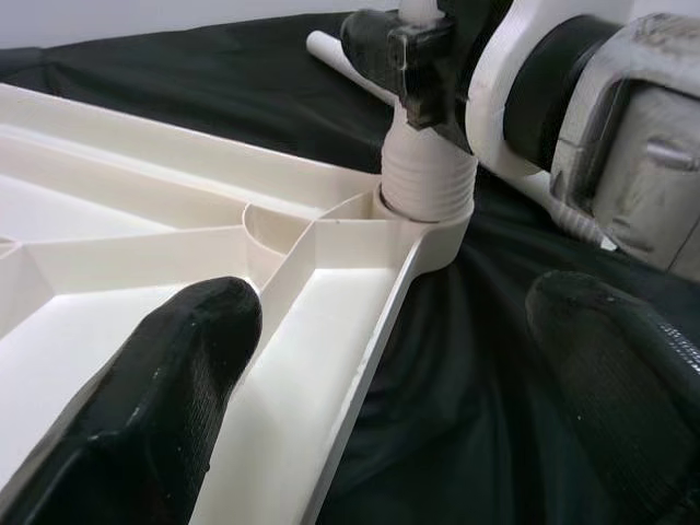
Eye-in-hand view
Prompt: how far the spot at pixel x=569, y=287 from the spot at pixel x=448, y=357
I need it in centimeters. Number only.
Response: 11.4

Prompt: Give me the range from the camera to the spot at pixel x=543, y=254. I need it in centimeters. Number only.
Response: 25.5

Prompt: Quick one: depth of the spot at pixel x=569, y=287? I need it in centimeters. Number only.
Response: 8.7

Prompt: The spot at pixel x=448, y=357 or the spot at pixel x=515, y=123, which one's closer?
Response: spot at pixel x=515, y=123

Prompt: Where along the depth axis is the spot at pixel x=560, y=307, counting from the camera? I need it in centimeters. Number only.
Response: 8.6

